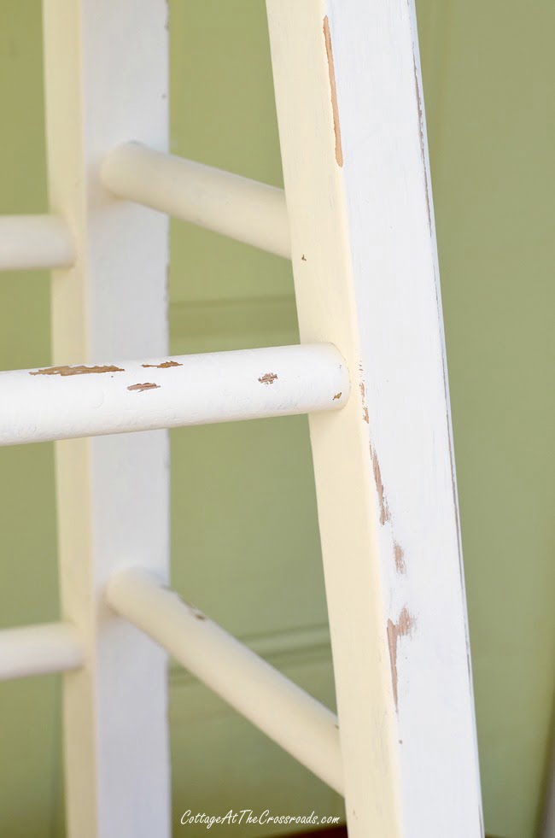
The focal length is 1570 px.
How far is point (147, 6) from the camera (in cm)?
105.3
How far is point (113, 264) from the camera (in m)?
1.075
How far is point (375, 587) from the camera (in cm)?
79.5
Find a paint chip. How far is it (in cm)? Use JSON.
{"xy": [333, 91], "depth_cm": 77.8}
